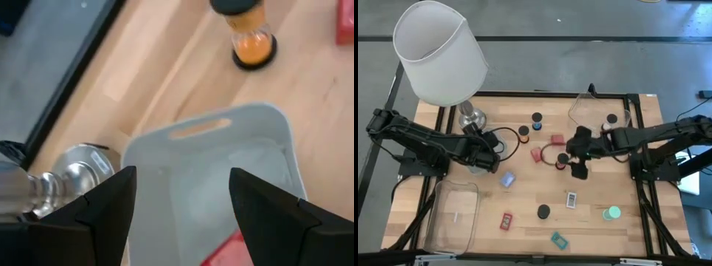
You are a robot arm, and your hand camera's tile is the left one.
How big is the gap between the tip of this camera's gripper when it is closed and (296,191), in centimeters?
15.0

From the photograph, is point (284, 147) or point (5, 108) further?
point (5, 108)

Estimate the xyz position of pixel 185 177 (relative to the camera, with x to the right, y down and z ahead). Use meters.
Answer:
(0.009, 0.049, 0.266)

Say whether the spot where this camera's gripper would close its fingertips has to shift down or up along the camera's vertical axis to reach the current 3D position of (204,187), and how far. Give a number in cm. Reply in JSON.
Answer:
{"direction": "down", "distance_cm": 3.7}

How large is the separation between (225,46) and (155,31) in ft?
0.359

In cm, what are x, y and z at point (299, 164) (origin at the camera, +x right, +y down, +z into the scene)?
(11.3, 3.0, 22.7)

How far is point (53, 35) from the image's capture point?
191.4 cm

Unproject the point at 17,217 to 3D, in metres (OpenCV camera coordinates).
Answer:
(-0.147, 0.078, 0.208)

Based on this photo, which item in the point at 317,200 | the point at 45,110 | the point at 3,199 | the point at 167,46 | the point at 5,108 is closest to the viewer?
the point at 3,199

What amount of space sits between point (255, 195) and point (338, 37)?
216mm

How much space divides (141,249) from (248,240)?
0.139 meters

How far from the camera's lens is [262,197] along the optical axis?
79 mm

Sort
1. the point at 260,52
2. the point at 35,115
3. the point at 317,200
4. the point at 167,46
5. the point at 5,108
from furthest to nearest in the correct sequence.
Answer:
the point at 5,108
the point at 35,115
the point at 167,46
the point at 260,52
the point at 317,200

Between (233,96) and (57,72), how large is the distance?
1863 mm

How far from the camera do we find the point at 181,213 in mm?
259

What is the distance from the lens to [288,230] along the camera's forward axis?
0.066m

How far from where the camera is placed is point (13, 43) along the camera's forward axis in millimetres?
2166

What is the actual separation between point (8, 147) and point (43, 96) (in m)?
1.640

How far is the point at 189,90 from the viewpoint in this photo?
29.3 cm

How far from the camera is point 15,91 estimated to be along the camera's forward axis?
1973mm

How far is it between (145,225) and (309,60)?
224 millimetres

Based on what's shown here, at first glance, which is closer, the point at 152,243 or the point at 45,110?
the point at 152,243

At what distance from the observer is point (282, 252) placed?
69 mm

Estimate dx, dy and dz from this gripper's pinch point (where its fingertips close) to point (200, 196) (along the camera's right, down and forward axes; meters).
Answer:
(0.022, 0.048, 0.145)

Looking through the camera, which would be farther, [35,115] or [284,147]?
[35,115]

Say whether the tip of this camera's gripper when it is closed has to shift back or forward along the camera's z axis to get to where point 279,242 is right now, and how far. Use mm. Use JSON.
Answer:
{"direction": "back", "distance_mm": 40}

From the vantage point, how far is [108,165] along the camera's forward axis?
279 mm
